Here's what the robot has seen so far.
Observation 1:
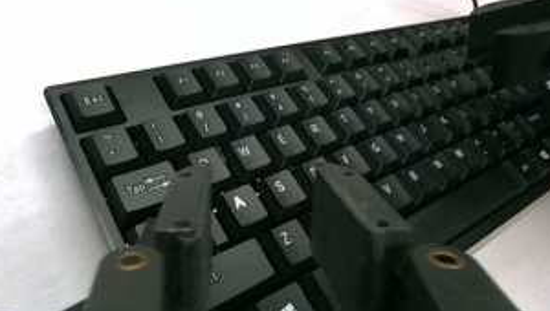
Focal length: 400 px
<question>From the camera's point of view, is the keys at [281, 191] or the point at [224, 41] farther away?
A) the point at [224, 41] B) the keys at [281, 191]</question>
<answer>A)</answer>
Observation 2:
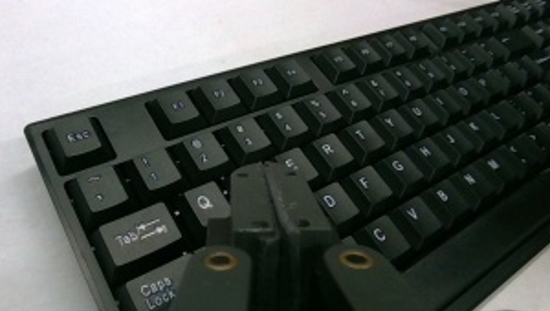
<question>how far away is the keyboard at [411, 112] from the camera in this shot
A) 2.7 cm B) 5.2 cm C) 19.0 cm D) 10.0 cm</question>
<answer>C)</answer>
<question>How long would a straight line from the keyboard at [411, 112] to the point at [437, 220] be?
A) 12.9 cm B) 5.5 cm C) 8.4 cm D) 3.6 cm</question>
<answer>B)</answer>
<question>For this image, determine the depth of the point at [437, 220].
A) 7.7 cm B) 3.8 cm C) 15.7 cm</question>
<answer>C)</answer>
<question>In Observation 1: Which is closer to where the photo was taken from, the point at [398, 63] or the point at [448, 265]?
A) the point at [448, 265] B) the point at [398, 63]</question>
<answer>A)</answer>
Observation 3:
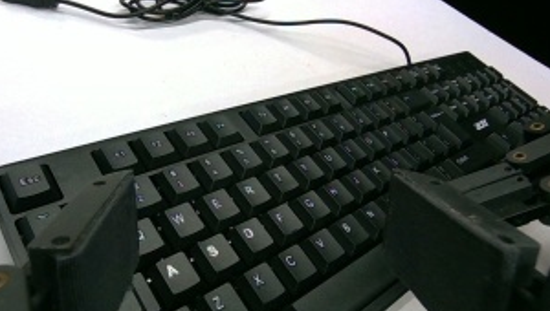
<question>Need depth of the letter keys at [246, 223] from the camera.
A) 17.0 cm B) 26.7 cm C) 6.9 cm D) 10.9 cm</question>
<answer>A)</answer>
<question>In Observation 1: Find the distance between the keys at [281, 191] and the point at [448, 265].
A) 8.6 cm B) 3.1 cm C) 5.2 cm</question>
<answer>A)</answer>
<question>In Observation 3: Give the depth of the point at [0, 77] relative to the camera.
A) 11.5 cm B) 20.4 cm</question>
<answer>B)</answer>
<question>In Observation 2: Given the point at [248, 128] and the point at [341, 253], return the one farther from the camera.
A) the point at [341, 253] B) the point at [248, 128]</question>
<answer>B)</answer>
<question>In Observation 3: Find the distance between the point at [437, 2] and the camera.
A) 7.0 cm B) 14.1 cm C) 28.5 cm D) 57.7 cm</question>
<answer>D)</answer>
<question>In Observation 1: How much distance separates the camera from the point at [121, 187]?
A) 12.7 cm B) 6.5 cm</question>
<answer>A)</answer>
